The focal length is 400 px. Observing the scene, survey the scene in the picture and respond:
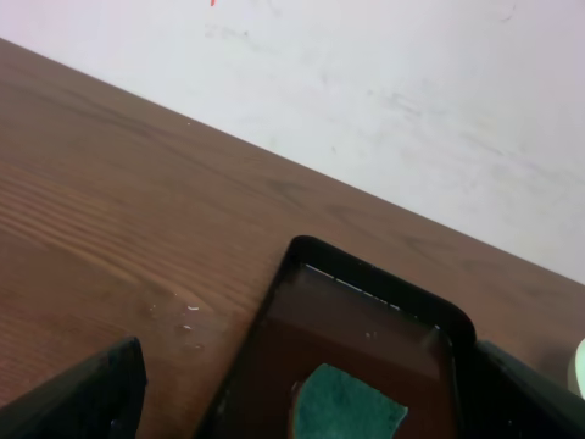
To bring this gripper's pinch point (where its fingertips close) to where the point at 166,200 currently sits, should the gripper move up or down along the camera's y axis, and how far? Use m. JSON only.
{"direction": "up", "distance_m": 0.053}

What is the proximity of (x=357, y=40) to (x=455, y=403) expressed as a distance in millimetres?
422

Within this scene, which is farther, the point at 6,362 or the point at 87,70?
the point at 87,70

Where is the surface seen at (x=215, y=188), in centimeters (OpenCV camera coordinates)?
(-8.8, -3.5, 45.8)

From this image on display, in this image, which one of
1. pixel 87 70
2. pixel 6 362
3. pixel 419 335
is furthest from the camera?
pixel 87 70

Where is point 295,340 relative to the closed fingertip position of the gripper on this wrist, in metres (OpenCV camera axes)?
(0.001, 0.061, 0.215)

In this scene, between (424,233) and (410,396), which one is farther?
(424,233)

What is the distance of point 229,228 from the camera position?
0.408 metres

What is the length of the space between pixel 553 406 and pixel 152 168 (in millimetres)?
437

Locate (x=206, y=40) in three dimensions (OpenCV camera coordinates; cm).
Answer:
(-11.2, -23.4, 52.1)

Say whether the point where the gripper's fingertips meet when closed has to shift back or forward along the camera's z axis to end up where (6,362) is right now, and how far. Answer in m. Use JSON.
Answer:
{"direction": "forward", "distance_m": 0.133}

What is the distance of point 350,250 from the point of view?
1.500 ft

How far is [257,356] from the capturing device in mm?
285

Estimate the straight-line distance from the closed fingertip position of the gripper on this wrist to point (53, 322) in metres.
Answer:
0.228

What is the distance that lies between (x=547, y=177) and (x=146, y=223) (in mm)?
546

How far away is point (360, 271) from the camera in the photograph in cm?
37.3

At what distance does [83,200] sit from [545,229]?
0.634m

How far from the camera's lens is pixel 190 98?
1.847 feet

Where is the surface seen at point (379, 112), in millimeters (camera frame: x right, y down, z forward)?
(120, -147, 542)

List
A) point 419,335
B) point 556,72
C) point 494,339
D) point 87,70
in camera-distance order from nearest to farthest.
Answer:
1. point 419,335
2. point 494,339
3. point 556,72
4. point 87,70

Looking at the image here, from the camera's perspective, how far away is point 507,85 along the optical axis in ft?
1.662

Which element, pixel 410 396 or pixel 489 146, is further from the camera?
pixel 489 146

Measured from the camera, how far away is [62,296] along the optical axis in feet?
0.906

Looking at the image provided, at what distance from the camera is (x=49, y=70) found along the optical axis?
1.775 feet

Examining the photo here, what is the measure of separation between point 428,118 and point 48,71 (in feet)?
1.700

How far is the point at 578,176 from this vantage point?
1.826 ft

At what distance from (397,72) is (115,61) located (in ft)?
1.261
